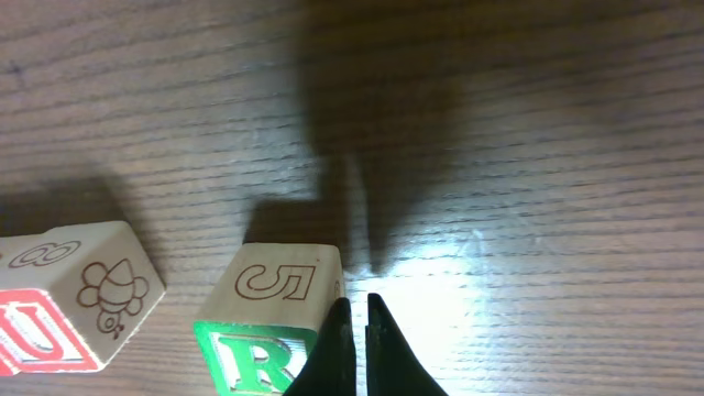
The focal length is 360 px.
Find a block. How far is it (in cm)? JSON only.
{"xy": [81, 286], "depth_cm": 9.1}
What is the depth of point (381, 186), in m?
0.09
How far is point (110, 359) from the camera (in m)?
0.10
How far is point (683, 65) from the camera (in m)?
0.07
